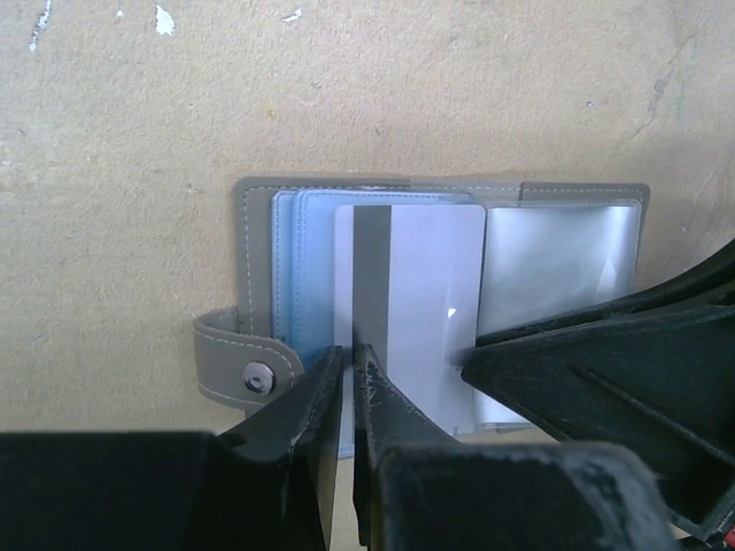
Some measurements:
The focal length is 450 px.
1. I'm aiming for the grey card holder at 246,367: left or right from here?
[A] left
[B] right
A
